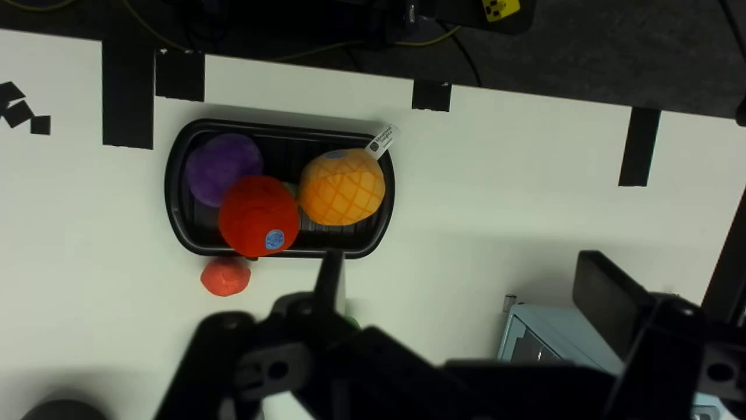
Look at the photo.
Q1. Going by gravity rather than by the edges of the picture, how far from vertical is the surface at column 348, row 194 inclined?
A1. 89°

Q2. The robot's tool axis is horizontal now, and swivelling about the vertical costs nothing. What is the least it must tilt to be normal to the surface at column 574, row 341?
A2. 2°

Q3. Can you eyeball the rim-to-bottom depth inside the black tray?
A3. 17 millimetres

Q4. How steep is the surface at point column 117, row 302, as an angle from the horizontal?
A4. 0°

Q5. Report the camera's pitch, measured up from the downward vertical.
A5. 20°

